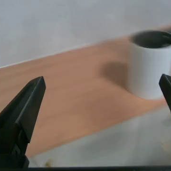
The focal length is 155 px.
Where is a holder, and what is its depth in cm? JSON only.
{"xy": [152, 64], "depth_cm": 47.4}
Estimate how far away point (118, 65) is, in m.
0.747
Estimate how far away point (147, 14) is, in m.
1.051
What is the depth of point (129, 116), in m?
0.511
